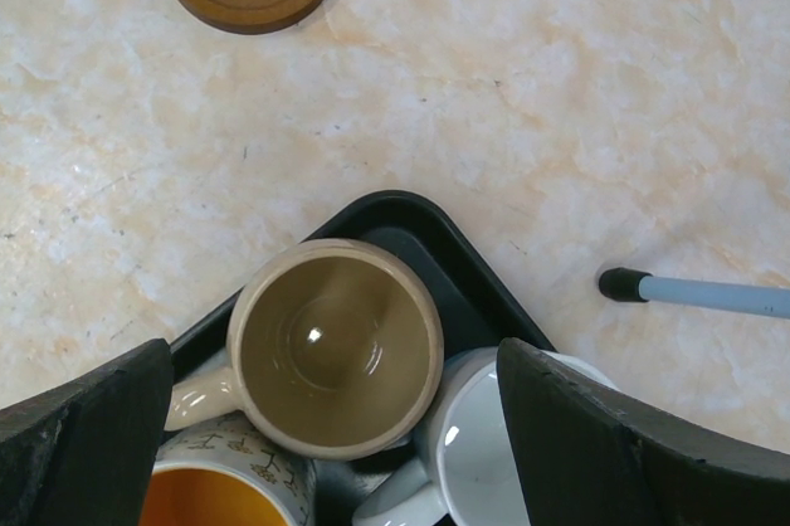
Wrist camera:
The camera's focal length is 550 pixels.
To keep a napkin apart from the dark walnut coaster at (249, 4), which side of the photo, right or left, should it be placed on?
Right
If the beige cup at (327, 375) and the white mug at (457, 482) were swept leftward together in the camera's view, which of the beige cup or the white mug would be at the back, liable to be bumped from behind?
The white mug
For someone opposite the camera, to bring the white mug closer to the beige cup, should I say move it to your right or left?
Right
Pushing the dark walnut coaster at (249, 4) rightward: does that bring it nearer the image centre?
Yes
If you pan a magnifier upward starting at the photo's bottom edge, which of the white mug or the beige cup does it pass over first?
The white mug
